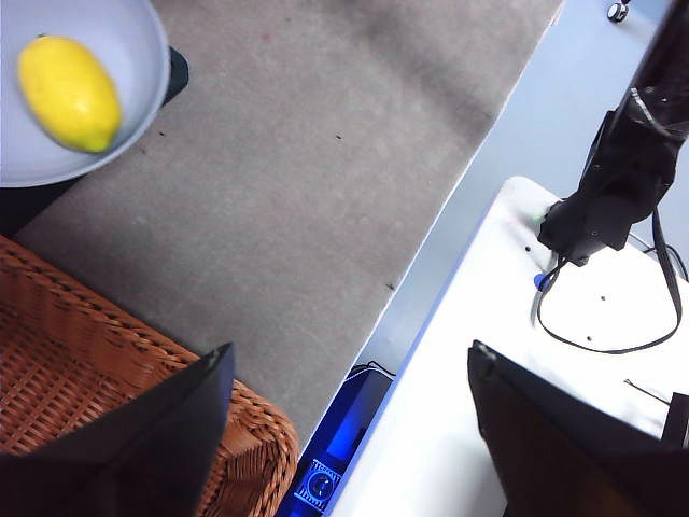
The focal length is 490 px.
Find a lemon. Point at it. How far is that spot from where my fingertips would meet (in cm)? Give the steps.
Where the fingertips would meet: at (352, 357), depth ≈ 13.3 cm
Lemon: at (68, 88), depth ≈ 37.5 cm
Ahead = object depth − fingertip depth = 37.5 − 13.3 = 24.2 cm
Right of the fingertips ≈ -21.7 cm
Down from the fingertips ≈ -15.7 cm
Distance = √(ahead² + right² + down²) = √(24.2² + (-21.7)² + (-15.7)²) = 36.1 cm
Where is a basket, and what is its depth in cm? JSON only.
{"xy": [80, 358], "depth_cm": 35.1}
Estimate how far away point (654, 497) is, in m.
0.06
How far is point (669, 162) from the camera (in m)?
0.36
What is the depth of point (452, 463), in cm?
40.7
